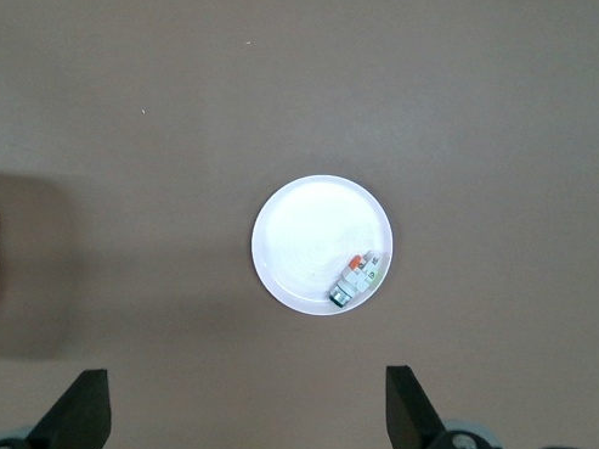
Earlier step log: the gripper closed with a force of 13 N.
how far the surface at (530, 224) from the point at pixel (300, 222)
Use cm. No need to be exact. 31 centimetres
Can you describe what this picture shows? A white round plate holding a small white device with an orange part sits on a plain brownish-grey surface, with dark gripper fingers at the bottom edge.
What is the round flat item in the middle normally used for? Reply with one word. Serving
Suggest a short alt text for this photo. Small device on a white plate
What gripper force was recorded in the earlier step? 13 N
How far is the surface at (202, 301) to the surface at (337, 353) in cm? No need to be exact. 20 centimetres
